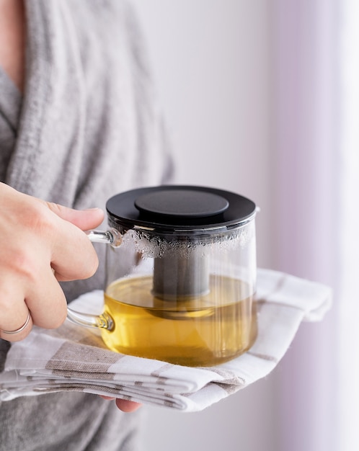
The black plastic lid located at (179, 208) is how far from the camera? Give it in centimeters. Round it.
Roughly 63 cm from the viewpoint.

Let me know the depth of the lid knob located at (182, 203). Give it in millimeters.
The camera is 644 mm from the lid knob located at (182, 203).

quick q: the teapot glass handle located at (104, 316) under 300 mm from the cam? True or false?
False.

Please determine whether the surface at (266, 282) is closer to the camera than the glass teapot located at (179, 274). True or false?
False.

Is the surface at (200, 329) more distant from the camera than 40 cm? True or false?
True.

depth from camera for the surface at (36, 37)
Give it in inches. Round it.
Close to 31 in.

